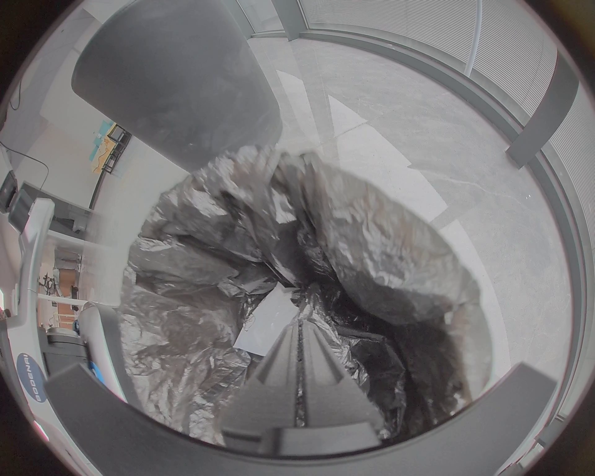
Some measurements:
camera-to-point column 416, row 144 distance	270 millimeters.
spatial distance point column 412, row 184 to point column 399, row 123	183 millimeters.
farther from camera (point column 233, row 226 vs point column 412, row 184)	Point column 412, row 184.
point column 233, row 226 ↔ point column 416, row 144 distance	406 millimeters.
point column 399, row 123 distance from lens	295 millimeters.
farther target (point column 323, row 94, point column 211, row 138)	Point column 323, row 94.
point column 408, row 129 depth (from camera)	284 millimeters.
